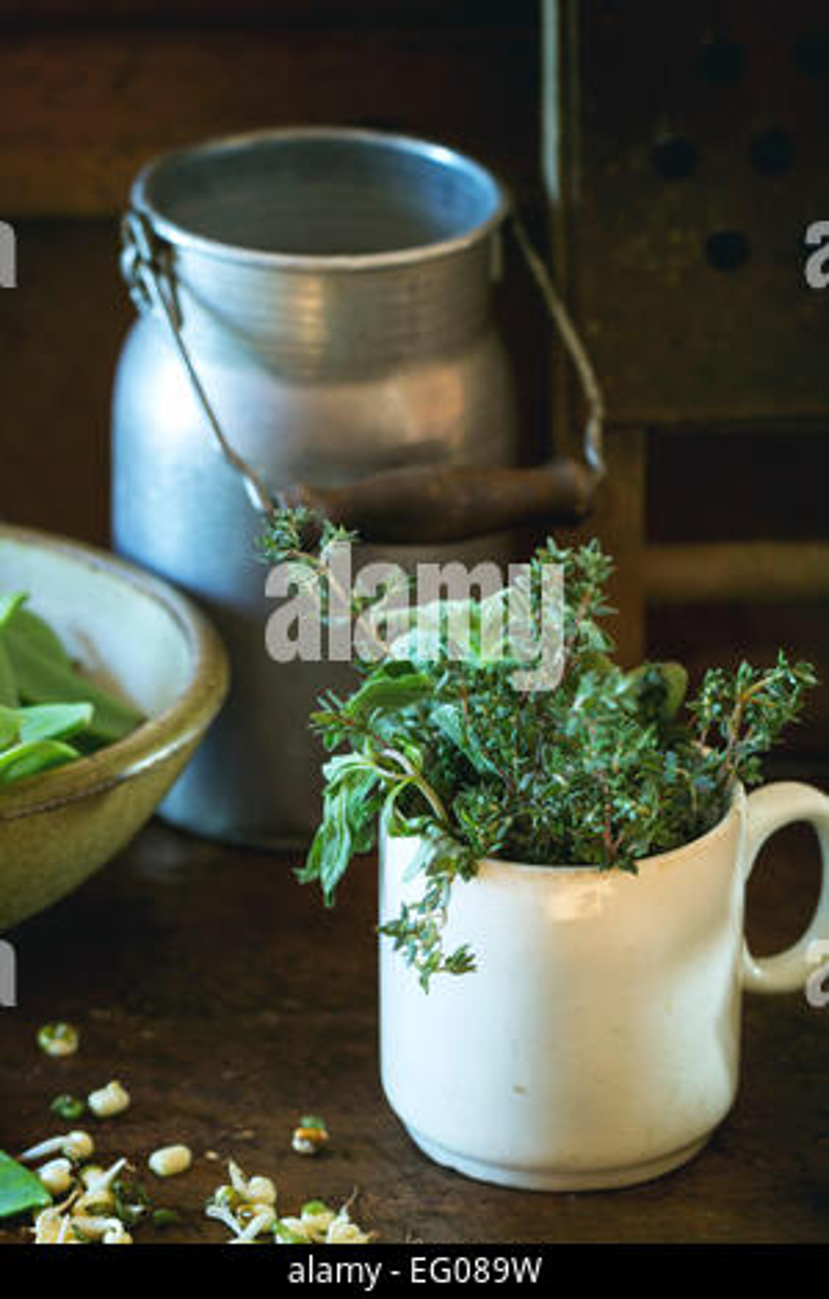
Distance between the aluminum milk can at (297, 399) and the wooden handle grip at (451, 501) please
Use centimeters. Tell me briefly.
=> They're about 5.3 cm apart.
How wide do my fingers need to spread to hold the wooden handle grip at (451, 501)? Use centimeters. Tell me briefly.
=> It's about 2.0 cm across.
Edge to edge, how wide is the metal bail handle at (415, 487)? Use centimeters. Tell me briefly.
=> Around 13.7 cm across.
